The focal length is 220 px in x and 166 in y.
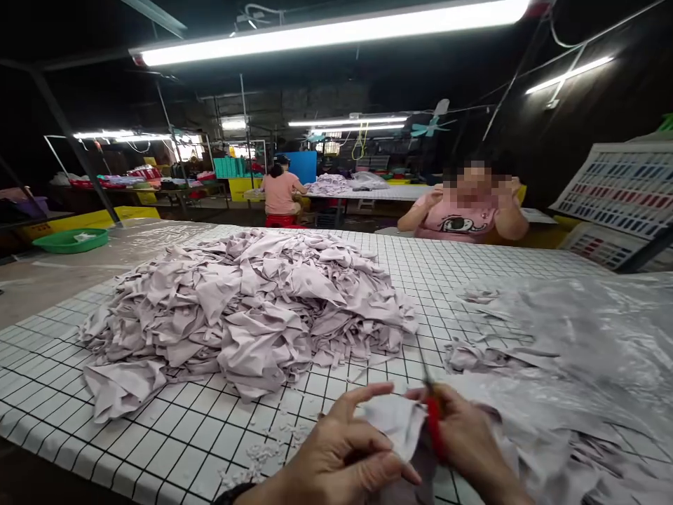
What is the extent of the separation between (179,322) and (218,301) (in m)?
0.102

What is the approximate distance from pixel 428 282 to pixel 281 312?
0.618 metres

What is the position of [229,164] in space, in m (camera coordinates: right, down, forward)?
(-2.403, -2.669, 4.607)

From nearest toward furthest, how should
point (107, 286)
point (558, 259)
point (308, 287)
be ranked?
point (308, 287), point (107, 286), point (558, 259)

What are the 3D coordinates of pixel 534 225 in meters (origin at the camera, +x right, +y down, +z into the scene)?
(1.430, -0.265, 2.026)

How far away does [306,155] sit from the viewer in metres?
2.869

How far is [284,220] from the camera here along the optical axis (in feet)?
7.688

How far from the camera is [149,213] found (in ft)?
5.641

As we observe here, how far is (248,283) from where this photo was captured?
1.641ft

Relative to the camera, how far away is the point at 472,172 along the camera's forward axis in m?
1.212

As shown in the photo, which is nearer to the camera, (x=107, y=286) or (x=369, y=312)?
(x=369, y=312)

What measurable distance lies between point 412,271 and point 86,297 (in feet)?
3.940

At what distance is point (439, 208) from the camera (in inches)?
52.06

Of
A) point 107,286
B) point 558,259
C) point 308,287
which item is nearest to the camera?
point 308,287

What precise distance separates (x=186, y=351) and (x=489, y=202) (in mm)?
1386

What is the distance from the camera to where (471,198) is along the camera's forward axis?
1226mm

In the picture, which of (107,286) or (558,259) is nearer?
(107,286)

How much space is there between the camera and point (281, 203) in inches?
87.11

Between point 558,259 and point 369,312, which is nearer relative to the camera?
point 369,312

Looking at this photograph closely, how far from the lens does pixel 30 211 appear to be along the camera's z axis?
4.160 ft

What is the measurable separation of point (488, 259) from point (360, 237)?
567mm

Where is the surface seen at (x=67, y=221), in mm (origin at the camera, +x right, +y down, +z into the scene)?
(-2213, -344, 1376)

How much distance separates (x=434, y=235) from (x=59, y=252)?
1946 millimetres
